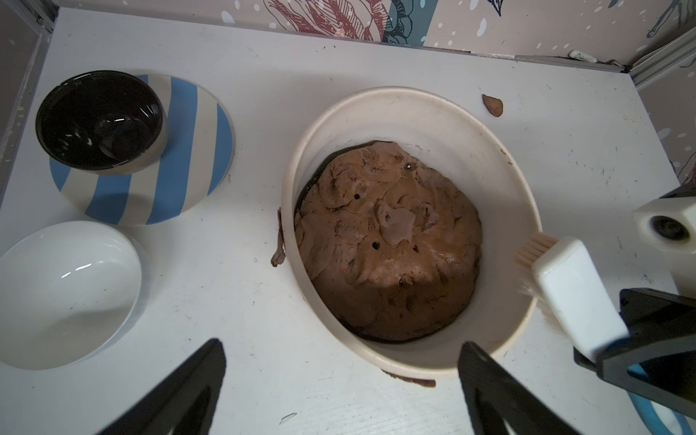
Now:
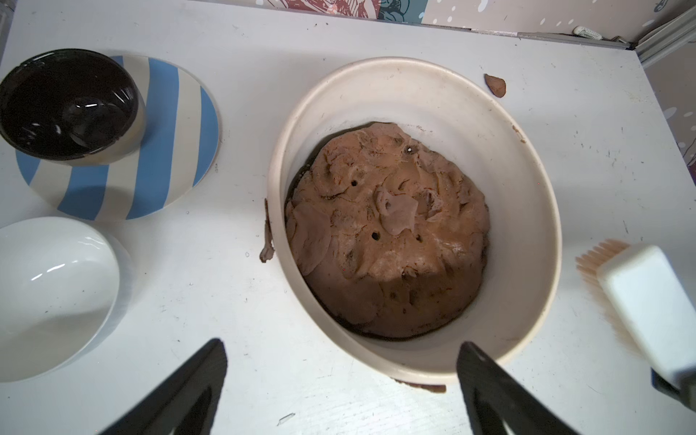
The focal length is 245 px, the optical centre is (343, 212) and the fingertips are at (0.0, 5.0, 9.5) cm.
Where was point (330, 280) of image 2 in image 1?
[333, 285]
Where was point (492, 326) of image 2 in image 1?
[481, 331]
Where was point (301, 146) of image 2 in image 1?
[310, 163]
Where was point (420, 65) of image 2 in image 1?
[418, 94]
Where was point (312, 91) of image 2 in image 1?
[322, 117]
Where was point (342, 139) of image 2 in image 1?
[346, 156]
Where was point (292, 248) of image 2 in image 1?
[301, 254]
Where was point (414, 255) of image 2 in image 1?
[411, 264]
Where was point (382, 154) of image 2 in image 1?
[383, 170]
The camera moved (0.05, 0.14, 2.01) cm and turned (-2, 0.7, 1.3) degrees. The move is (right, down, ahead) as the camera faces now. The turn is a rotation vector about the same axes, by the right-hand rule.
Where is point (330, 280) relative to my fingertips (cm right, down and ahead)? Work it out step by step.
Match in image 1: (333, 285)
Lens distortion: small
Without the rotation = (333, 285) rotated by (2, -0.7, -1.3) degrees = (332, 276)
Disparity in y = 276 - 280 = -4 px, too small to triangulate
Depth by eye ≈ 19.1 cm
Right of the camera ≈ -1.1 cm
Down from the camera ≈ 5.0 cm
From the fingertips = (right, down, depth) - fingertips = (-1.1, 5.0, 19.1) - (0.0, 5.0, 9.5) = (-1.1, 0.0, 9.6) cm
Is that point where the fingertips would close? no
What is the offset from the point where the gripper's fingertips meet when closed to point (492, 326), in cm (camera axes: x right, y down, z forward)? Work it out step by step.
Match in image 1: (481, 331)
Lens distortion: small
Without the rotation = (481, 331) rotated by (2, -0.7, -1.3) degrees = (477, 317)
Disparity in x = 477 - 492 = -15 px
Pixels from centre = 477 - 343 = 134 px
Depth = (focal length * move right - pixels from centre * move ahead) / disparity = (245 * 0.05 - 134 * 2.01) / (-15) = (12.25 - 269.34) / (-15) = -257.09 / (-15) = 17.1 cm
Right of the camera ≈ 10.4 cm
Down from the camera ≈ 7.5 cm
From the fingertips = (right, down, depth) - fingertips = (10.4, 7.5, 17.1) - (0.0, 5.0, 9.5) = (10.4, 2.5, 7.6) cm
Is that point where the fingertips would close? no
